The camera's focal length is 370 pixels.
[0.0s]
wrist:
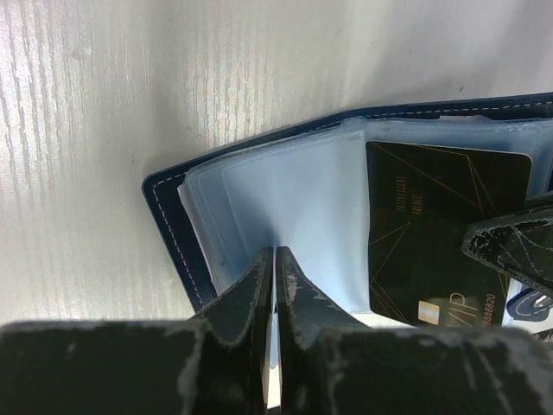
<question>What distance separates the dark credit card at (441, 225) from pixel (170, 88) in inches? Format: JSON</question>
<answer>{"estimate_in": 4.1}</answer>
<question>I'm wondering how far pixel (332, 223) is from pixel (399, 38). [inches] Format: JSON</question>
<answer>{"estimate_in": 2.9}</answer>
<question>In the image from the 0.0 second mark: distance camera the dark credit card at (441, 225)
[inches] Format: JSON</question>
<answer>{"estimate_in": 5.3}</answer>
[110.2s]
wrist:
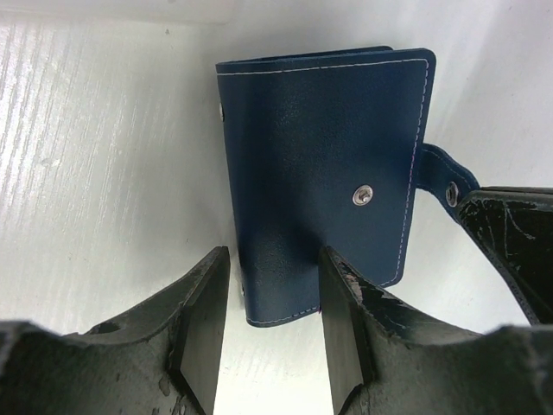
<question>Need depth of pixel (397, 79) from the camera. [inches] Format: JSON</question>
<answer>{"estimate_in": 5.1}</answer>
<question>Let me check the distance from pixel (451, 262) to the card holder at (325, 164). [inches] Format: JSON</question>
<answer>{"estimate_in": 4.6}</answer>
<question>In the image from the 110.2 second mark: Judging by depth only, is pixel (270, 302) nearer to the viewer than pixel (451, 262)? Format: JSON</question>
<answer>{"estimate": true}</answer>
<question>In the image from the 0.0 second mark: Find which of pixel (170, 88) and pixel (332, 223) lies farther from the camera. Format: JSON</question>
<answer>{"estimate": "pixel (332, 223)"}</answer>
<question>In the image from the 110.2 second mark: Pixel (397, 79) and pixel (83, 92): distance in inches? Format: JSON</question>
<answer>{"estimate_in": 4.1}</answer>
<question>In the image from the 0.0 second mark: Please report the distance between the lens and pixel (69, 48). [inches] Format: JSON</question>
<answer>{"estimate_in": 4.1}</answer>
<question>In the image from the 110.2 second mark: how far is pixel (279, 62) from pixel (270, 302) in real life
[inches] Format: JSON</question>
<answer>{"estimate_in": 3.6}</answer>
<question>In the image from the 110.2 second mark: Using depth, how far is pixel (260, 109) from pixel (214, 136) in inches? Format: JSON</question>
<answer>{"estimate_in": 1.0}</answer>
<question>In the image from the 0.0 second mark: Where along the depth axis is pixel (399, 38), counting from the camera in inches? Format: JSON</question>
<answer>{"estimate_in": 5.4}</answer>
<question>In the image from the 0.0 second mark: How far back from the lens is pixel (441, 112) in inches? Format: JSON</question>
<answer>{"estimate_in": 5.1}</answer>
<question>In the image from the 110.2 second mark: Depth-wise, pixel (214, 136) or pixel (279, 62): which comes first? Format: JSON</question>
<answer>{"estimate": "pixel (279, 62)"}</answer>
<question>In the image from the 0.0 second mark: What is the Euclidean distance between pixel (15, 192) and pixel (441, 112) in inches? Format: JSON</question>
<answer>{"estimate_in": 5.5}</answer>
